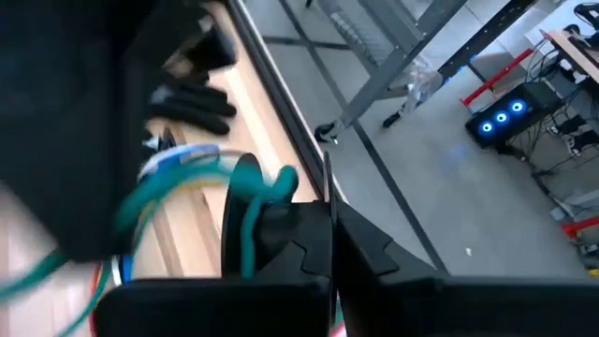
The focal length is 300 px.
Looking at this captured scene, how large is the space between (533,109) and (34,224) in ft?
9.040

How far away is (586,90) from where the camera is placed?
2354 millimetres

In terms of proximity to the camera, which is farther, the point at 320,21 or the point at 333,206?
the point at 320,21

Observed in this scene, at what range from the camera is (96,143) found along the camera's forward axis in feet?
0.223

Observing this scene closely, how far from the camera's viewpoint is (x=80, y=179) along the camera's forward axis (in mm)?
66

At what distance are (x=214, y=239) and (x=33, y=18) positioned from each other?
0.917 ft

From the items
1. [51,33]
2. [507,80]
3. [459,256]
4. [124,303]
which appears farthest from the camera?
[507,80]

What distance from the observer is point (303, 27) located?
7.228 ft

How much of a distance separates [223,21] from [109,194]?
0.517m

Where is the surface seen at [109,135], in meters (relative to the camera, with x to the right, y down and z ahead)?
(-0.045, -0.008, 0.072)

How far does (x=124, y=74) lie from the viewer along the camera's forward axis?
0.261ft

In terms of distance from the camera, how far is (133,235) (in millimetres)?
78

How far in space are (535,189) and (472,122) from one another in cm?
76.4

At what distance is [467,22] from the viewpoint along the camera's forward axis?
4.137 metres

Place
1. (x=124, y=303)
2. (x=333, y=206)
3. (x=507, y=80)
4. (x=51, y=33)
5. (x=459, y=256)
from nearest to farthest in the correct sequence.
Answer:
(x=124, y=303) → (x=51, y=33) → (x=333, y=206) → (x=459, y=256) → (x=507, y=80)

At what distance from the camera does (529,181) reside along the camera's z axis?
2.501 metres

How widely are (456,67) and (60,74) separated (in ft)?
6.168

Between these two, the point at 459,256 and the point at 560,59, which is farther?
the point at 560,59

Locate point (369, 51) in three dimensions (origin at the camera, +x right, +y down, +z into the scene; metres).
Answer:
(0.321, -0.516, 1.359)

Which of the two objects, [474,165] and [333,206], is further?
[474,165]

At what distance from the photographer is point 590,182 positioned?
2505mm

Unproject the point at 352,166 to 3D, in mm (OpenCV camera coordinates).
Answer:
(296, -2, 1652)
